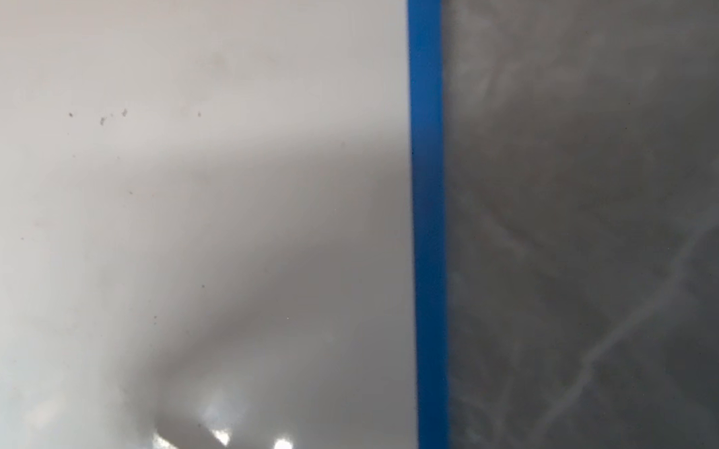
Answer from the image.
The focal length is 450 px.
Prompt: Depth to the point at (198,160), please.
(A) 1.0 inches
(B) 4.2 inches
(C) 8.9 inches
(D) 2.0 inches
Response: B

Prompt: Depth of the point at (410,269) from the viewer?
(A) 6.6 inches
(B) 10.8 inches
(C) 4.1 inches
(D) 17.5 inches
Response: C

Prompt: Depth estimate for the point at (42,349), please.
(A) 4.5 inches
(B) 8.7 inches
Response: A

